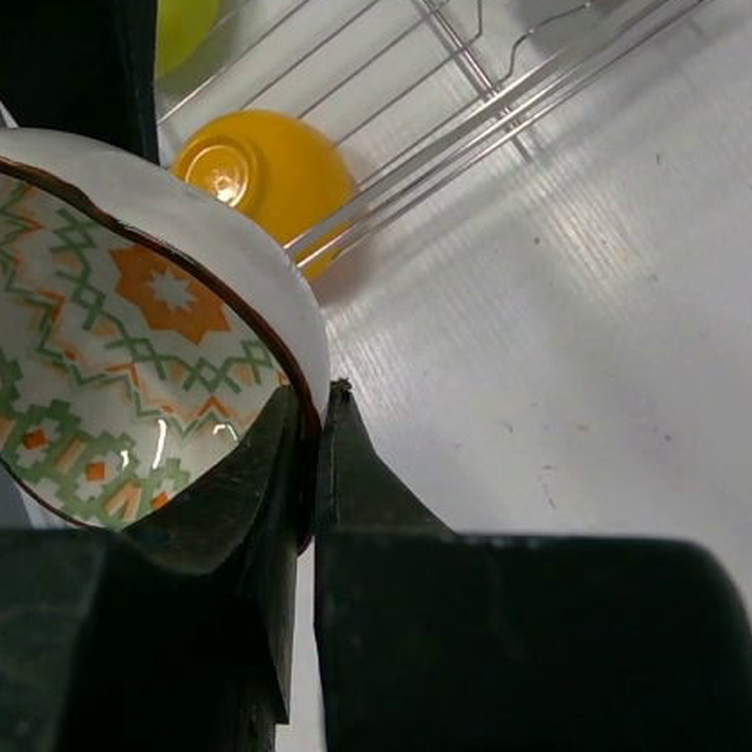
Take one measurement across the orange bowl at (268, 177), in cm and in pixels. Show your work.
Actual span ≈ 8.7 cm
Edges: (203, 124), (335, 211)
Span in pixels = sqrt((335 - 203)^2 + (211 - 124)^2) = 158 px
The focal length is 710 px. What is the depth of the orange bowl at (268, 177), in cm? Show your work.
Distance from the camera = focal length * actual span / span in pixels = 710 * 8.7 / 158 = 39.1 cm
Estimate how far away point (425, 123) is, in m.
0.420
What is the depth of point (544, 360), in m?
0.383
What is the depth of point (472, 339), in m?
0.398
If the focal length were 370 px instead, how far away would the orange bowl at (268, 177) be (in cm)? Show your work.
Distance from the camera = focal length * actual span / span in pixels = 370 * 8.7 / 158 = 20.4 cm
